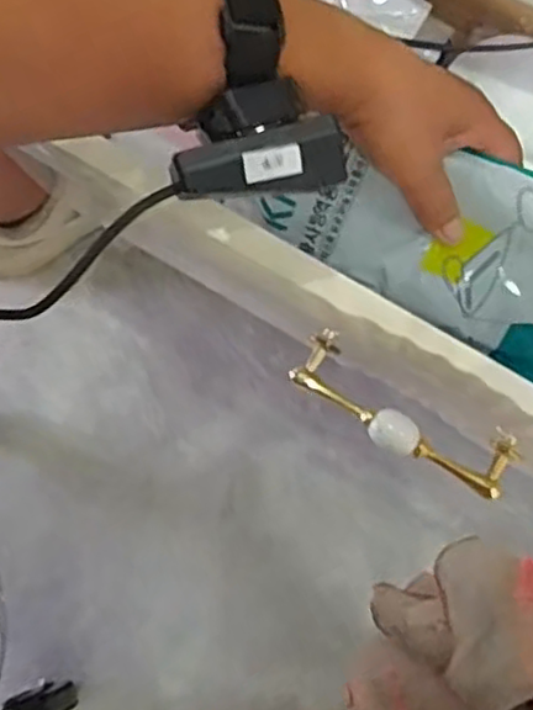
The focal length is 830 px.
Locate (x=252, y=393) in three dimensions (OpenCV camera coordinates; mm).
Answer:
(-12, 33, 757)

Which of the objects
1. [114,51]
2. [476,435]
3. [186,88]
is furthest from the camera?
[476,435]

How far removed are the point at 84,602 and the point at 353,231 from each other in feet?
1.520

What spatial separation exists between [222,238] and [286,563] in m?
0.398

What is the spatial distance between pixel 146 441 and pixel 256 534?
0.126 meters

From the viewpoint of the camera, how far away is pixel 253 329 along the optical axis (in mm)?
759

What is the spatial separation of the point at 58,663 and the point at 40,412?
21.0 centimetres

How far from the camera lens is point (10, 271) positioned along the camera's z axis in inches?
30.43

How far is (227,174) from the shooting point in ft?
1.079

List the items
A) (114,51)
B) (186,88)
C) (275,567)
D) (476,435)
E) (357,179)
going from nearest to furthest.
(114,51) < (186,88) < (357,179) < (476,435) < (275,567)

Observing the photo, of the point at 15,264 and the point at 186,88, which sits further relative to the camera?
the point at 15,264

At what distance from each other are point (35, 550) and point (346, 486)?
0.277 metres

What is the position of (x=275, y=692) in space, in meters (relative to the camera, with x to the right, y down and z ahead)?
(0.009, 0.273, 0.726)

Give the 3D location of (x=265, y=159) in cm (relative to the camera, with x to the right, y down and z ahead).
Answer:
(0.0, -7.9, 32.9)

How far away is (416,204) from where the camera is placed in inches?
16.36

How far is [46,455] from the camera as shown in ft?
2.506

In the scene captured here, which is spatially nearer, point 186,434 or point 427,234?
point 427,234

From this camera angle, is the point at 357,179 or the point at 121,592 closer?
the point at 357,179

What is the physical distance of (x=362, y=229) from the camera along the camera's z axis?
451 millimetres

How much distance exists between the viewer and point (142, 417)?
0.764 meters

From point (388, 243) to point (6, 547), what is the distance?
48.4 centimetres

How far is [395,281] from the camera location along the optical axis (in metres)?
0.456

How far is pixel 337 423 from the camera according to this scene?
749mm
